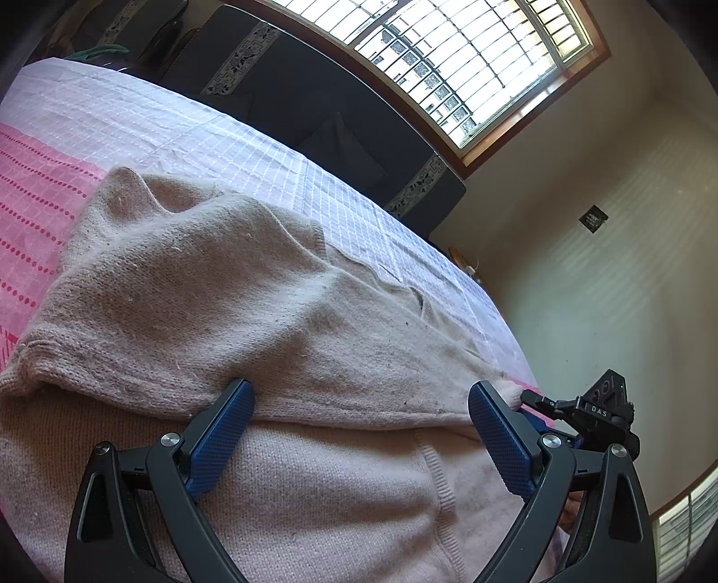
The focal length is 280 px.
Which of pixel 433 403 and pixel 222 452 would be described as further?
pixel 433 403

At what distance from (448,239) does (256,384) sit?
1832 millimetres

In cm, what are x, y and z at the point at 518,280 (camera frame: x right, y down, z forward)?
(110.1, -16.1, 170.3)

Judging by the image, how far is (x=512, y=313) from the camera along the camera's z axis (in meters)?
1.665

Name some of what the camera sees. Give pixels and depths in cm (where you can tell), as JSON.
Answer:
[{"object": "bed", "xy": [134, 115]}, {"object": "barred window", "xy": [448, 58]}, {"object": "dark headboard", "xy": [291, 99], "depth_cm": 84.8}, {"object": "beige knit sweater", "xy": [223, 291], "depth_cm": 11.7}]

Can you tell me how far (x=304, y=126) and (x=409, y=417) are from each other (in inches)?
44.42

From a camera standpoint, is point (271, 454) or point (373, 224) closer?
point (271, 454)

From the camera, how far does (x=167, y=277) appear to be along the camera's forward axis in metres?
0.092

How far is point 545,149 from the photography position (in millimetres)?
1335

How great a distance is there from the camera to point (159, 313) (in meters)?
0.087

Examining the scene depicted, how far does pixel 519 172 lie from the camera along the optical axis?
4.819ft

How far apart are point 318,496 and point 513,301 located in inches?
75.30

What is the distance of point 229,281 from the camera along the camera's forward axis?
0.122 m

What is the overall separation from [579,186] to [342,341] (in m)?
2.268

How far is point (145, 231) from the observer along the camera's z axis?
89 millimetres

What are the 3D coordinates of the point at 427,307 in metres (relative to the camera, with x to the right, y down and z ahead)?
(0.080, 0.005, 0.326)

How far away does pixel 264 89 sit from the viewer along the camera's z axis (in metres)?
0.794

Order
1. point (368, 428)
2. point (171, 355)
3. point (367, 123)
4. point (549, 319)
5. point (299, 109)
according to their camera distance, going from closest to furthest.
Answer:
1. point (171, 355)
2. point (368, 428)
3. point (299, 109)
4. point (367, 123)
5. point (549, 319)
